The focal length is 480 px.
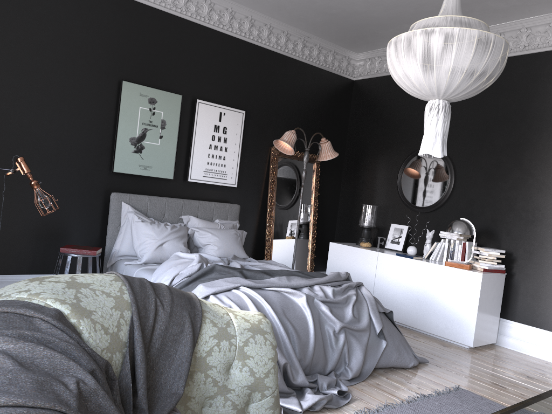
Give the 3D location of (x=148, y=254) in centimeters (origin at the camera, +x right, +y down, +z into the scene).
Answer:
(-136, 40, 511)

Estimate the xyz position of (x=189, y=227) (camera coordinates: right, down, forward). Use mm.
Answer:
(-1085, 140, 5991)

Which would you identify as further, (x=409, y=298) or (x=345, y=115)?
(x=345, y=115)

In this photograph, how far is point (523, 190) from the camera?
5687mm

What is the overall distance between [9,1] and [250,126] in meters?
3.13

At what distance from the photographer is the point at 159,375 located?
5.13 ft

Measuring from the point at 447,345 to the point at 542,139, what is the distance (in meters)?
2.64

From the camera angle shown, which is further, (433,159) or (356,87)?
(356,87)

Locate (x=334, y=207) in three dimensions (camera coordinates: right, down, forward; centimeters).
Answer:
(97, -15, 793)

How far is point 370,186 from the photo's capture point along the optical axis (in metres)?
7.50

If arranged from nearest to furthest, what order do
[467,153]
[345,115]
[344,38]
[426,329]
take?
[426,329], [467,153], [344,38], [345,115]

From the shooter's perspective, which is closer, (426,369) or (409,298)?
(426,369)

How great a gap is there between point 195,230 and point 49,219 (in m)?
1.60

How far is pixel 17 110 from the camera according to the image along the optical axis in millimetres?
4889

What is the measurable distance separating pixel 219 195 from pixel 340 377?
130 inches

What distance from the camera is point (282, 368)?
3481 mm

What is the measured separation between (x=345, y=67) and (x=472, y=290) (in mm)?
4086

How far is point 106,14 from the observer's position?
534 cm

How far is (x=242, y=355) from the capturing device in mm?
1868

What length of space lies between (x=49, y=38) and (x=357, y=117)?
4.64 m

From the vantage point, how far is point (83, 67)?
5.25 metres

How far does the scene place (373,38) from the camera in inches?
273

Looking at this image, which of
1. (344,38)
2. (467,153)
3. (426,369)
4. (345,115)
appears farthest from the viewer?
(345,115)
